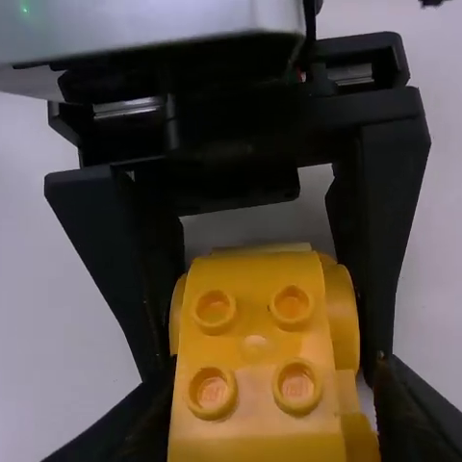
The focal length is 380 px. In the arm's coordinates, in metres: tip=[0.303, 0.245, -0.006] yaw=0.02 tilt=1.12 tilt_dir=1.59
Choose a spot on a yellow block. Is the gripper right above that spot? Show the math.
Yellow block: pixel (265, 341)
Where the gripper would land: (283, 373)
Offset right in the image ~ -0.004 m
Offset up in the image ~ 0.000 m
Image right, in the arm's axes = (cos(yaw), sin(yaw)) = (cos(0.02), sin(0.02)) = (1.000, 0.020)
Image up, in the arm's axes = (-sin(yaw), cos(yaw)) = (-0.020, 1.000)
Move = offset right * image right + offset up * image up = -0.004 * (1.000, 0.020) + 0.000 * (-0.020, 1.000) = (-0.004, 0.000) m
Goal = tip + move = (0.303, 0.245) + (-0.004, 0.000) = (0.299, 0.245) m
Distance to move = sqrt((-0.004)**2 + 0.000**2) = 0.004 m
Lined up (within 0.02 m)? 0.004 < 0.02, so yes
